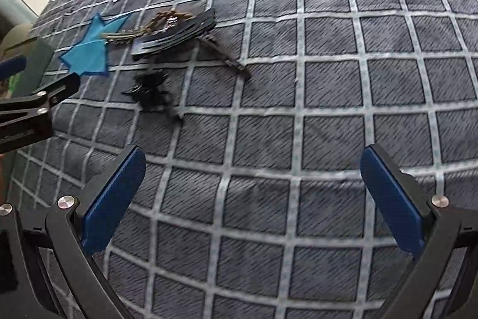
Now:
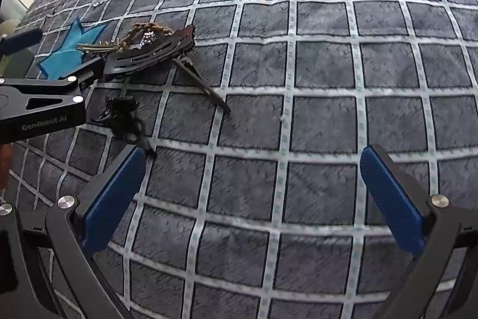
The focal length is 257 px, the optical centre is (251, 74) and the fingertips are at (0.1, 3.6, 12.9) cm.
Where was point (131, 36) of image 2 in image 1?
[155, 23]
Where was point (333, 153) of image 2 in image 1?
[342, 106]
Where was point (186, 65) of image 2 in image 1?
[209, 40]
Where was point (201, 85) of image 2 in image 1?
[223, 59]
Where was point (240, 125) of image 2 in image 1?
[259, 88]
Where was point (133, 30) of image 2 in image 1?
[156, 17]
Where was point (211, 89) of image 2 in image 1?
[232, 61]
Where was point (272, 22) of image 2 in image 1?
[282, 4]
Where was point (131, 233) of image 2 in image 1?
[159, 195]
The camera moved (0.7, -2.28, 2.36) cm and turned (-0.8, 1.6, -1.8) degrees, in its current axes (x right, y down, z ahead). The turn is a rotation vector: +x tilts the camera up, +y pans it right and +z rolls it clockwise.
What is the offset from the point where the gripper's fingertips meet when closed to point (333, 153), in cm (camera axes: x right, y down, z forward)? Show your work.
Same point in image 1: (342, 106)
Lens distortion: small
With the camera's turn undone = (342, 106) rotated by (0.8, -1.6, 1.8) degrees = (333, 105)
Disparity in y = 105 − 153 = -48 px
Pixels from centre = 105 − 74 = 31 px
Depth = (focal length × move down − pixels from centre × move ahead) ÷ disparity = (257 × (-2.28) − 31 × 2.36) ÷ (-48) = (-585.96 − 73.16) ÷ (-48) = -659.12 ÷ (-48) = 13.7 cm
Right of the camera ≈ 4.7 cm
Down from the camera ≈ 4.5 cm
From the fingertips = (right, down, depth) − fingertips = (4.7, 4.5, 13.7) − (0.1, 3.6, 12.9) = (4.6, 0.9, 0.8) cm
Between the fingers? maybe
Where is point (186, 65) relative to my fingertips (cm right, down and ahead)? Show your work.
Same point in image 1: (209, 40)
Lens distortion: small
With the camera's turn undone = (209, 40) rotated by (0.8, -1.6, 1.8) degrees = (203, 35)
Disparity in y = 35 − 65 = -30 px
Pixels from centre = 35 − 74 = -39 px
Depth = (focal length × move down − pixels from centre × move ahead) ÷ disparity = (257 × (-2.28) − (-39) × 2.36) ÷ (-30) = (-585.96 − (-92.04)) ÷ (-30) = -493.92 ÷ (-30) = 16.5 cm
Right of the camera = (x − centre x) × depth ÷ focal length = (186 − 251) × 16.5 ÷ 257 = -4.2 cm
Down from the camera = (y − centre y) × depth ÷ focal length = (65 − 74) × 16.5 ÷ 257 = -0.6 cm
From the fingertips = (right, down, depth) − fingertips = (-4.2, -0.6, 16.5) − (0.1, 3.6, 12.9) = (-4.3, -4.2, 3.6) cm
Between the fingers? no
